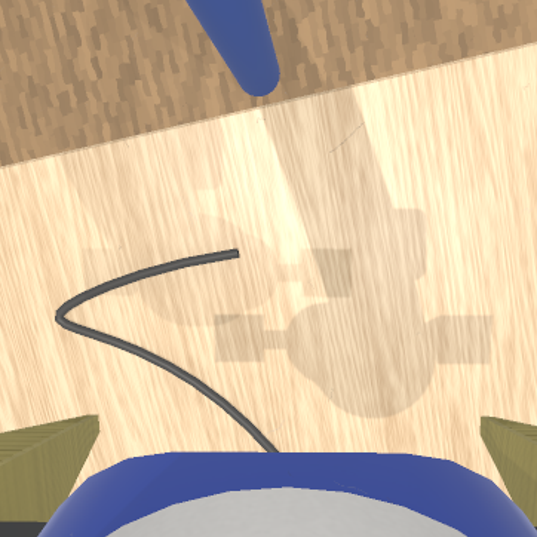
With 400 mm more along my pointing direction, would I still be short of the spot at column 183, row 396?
no
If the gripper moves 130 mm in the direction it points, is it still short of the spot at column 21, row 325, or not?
yes
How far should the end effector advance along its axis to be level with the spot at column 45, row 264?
Roughly 238 mm.
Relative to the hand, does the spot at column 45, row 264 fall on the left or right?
Hmm, left.
